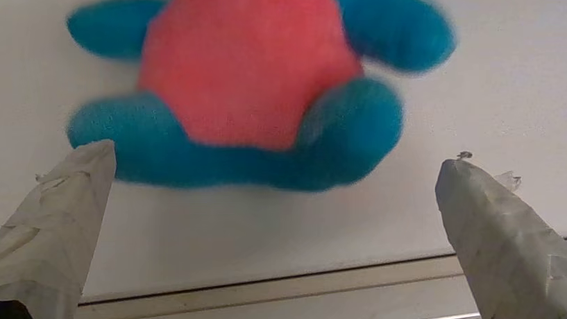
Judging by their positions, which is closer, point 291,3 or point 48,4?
point 291,3

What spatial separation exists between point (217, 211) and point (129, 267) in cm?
4.8

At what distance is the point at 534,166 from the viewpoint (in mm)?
214

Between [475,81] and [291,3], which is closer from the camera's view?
[291,3]

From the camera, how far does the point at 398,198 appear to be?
0.21 m

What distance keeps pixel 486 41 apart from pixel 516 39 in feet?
0.05

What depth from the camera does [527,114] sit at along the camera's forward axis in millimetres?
222

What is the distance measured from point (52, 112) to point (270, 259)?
0.13 meters

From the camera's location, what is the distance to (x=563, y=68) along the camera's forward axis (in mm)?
229

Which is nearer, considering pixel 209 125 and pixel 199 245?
pixel 209 125

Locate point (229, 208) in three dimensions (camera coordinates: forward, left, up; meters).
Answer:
(0.206, 0.025, -0.023)

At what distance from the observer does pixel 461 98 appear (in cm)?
22.3

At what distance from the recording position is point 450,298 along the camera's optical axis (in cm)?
20.2

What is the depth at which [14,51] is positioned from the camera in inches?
9.01

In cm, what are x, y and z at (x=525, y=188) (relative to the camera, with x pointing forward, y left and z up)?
(21.1, -10.7, -1.3)

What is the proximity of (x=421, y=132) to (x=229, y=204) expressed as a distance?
9.6 cm

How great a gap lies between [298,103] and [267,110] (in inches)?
0.42

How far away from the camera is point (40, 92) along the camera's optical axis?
22.2 cm

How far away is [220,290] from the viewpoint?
19.9cm

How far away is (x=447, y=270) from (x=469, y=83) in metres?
0.09

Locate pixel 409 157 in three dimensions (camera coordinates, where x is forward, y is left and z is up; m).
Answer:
(0.214, -0.057, 0.000)
